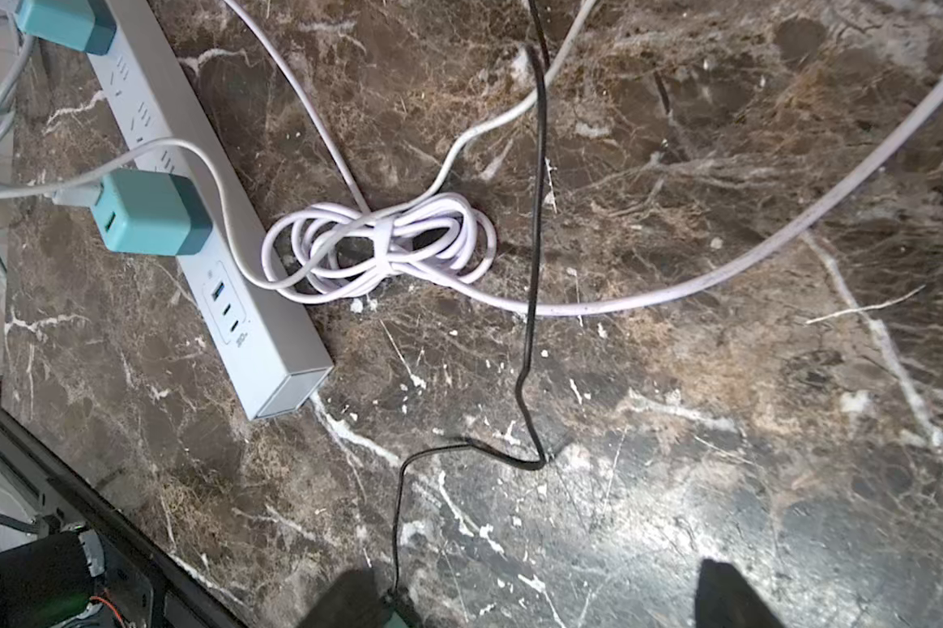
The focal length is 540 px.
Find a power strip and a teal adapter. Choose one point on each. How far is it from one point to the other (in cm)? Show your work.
Power strip: pixel (270, 347), depth: about 28.9 cm
Teal adapter: pixel (151, 219), depth: about 28.6 cm
Offset in the image plane: about 8.8 cm
Depth offset = 28.9 - 28.6 = 0.3 cm
Total distance = sqrt(offset in the image plane^2 + depth offset^2) = sqrt(8.8^2 + 0.3^2) = 8.8 cm
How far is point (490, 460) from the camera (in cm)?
25.9
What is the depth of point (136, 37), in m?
0.368
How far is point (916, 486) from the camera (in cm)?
17.5
